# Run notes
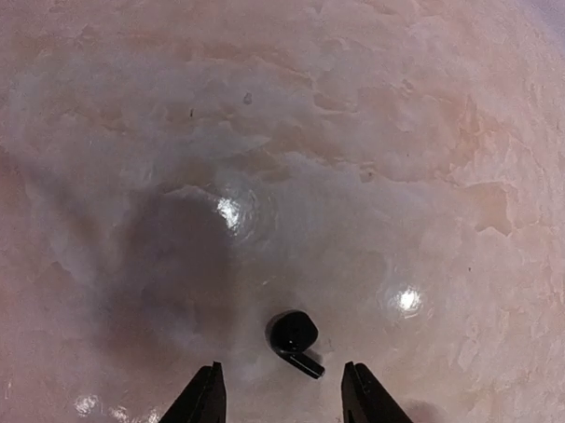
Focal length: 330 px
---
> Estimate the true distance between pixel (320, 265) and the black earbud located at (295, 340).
Somewhere around 3.1 cm.
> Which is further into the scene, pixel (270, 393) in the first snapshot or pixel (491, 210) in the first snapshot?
Pixel (491, 210) in the first snapshot is the more distant one.
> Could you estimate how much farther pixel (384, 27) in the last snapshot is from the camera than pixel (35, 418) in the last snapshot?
By about 5.1 cm.
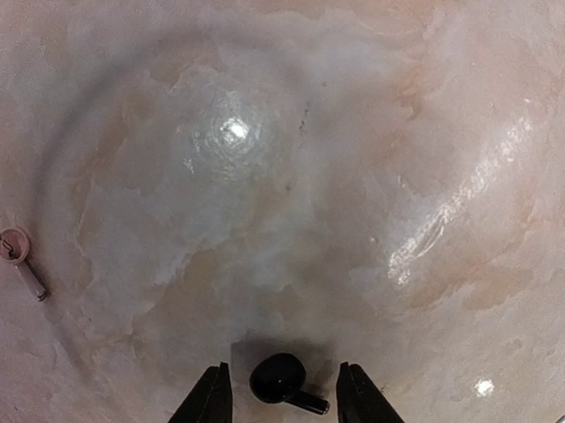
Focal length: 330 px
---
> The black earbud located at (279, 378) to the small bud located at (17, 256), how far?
Somewhere around 11.5 cm.
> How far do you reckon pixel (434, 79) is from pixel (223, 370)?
About 11.1 cm.
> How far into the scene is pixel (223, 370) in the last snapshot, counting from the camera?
9.7 cm.
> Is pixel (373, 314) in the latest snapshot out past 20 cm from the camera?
no
